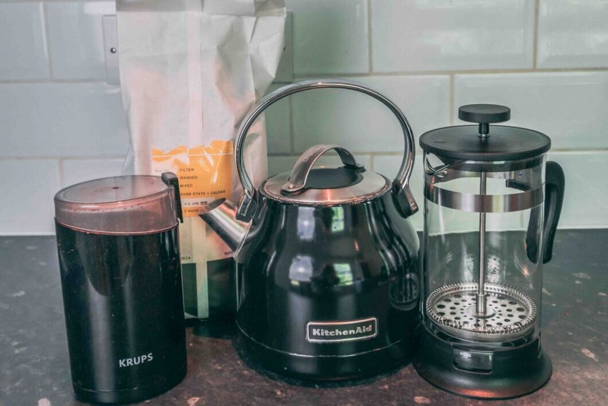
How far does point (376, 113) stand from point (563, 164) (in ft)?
0.94

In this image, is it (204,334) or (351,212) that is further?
(204,334)

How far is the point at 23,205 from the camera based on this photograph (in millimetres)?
1113

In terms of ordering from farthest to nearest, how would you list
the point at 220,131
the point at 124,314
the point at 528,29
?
the point at 528,29 → the point at 220,131 → the point at 124,314

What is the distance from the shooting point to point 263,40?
0.81 meters

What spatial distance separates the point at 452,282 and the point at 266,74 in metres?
0.32

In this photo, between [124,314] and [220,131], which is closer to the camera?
[124,314]

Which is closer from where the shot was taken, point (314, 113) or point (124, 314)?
point (124, 314)

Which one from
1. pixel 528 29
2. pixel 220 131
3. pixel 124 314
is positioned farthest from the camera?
pixel 528 29

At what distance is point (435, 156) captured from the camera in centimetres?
72

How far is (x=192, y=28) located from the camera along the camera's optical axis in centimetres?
78

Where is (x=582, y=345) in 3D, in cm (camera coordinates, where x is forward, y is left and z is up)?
(78, -30, -15)

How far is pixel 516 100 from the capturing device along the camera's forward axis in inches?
40.3

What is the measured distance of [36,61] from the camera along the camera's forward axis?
1.05m

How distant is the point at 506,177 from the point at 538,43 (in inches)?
13.7

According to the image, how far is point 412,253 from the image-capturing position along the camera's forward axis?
75cm

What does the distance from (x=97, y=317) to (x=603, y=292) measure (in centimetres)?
61

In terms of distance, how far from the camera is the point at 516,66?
1.01 m

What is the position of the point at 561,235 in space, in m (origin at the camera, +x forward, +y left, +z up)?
(1.08, -0.39, -0.05)

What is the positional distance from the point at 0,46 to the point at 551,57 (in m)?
0.78

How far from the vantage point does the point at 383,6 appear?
3.25 feet

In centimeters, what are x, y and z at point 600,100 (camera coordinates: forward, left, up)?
(103, -42, 14)

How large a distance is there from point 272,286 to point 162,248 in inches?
4.4
